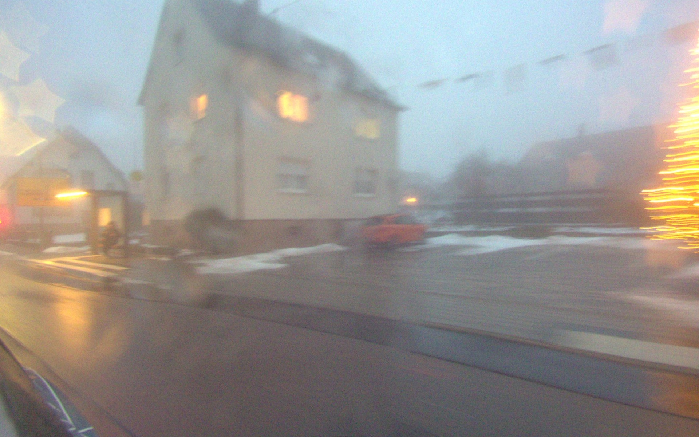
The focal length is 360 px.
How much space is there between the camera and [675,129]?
6385 mm

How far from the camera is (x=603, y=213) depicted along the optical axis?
1641 centimetres

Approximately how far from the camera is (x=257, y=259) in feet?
39.2

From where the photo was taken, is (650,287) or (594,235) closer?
(650,287)

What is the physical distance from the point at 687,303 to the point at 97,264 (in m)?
14.8

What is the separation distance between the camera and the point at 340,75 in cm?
130

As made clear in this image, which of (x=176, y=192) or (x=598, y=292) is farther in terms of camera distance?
(x=176, y=192)

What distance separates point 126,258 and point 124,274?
4.23 metres

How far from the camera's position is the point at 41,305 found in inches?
796

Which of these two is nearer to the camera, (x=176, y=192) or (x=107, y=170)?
(x=176, y=192)

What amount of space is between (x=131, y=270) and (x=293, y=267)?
456cm

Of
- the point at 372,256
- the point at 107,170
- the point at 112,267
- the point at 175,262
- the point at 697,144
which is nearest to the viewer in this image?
the point at 697,144

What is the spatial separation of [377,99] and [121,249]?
14944 millimetres

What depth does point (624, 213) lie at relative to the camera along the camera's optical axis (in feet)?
52.0

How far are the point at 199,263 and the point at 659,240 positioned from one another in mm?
15160

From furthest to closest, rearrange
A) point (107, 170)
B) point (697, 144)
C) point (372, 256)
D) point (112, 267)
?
point (107, 170) → point (372, 256) → point (112, 267) → point (697, 144)

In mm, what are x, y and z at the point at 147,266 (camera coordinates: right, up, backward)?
(-6700, -1646, -12402)

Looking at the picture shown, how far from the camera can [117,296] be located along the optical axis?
13.5 meters

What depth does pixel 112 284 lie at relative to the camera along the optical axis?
9.04 meters

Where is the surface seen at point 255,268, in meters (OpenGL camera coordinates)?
(-2.62, -1.47, -10.78)

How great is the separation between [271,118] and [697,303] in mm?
6939

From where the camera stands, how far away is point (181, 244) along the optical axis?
51.6ft

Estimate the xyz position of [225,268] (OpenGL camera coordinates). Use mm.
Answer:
(-3474, -1476, -10665)
